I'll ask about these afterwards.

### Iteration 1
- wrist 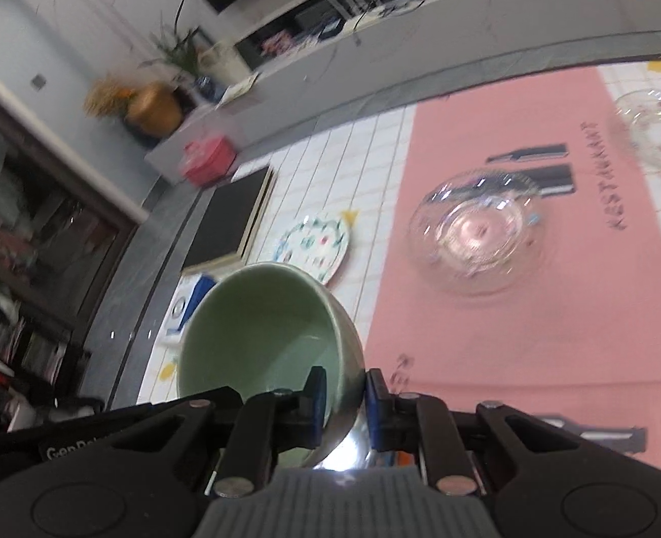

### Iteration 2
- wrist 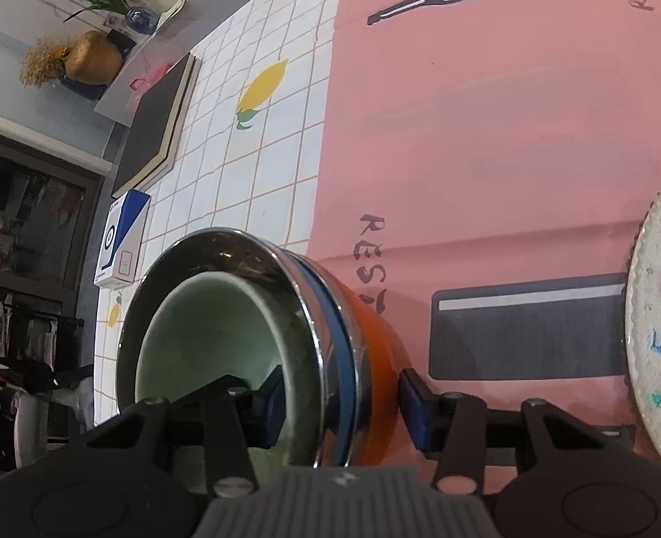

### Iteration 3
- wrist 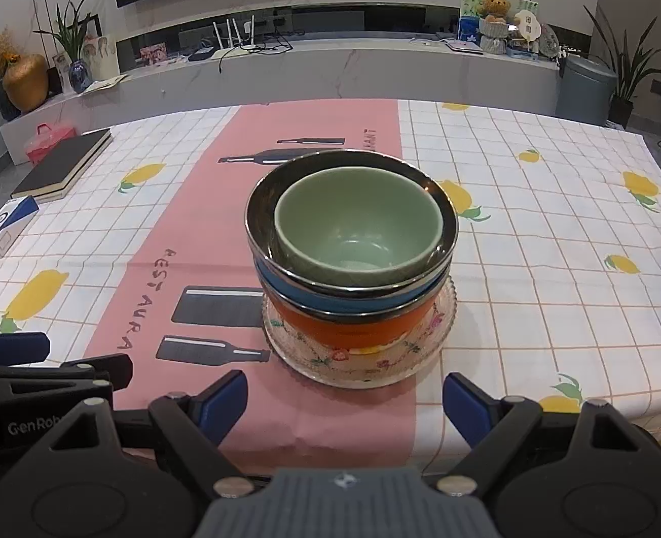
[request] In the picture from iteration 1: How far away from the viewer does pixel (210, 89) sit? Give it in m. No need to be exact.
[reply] About 1.8m
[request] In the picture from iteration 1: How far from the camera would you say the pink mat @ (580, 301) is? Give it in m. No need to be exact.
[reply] About 0.3m
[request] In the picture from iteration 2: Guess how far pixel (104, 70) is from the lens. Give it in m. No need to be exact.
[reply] About 1.6m
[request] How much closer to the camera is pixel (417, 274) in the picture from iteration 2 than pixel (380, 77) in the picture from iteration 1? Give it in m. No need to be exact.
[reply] 1.3m
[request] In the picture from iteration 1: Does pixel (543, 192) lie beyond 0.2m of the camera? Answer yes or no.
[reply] Yes
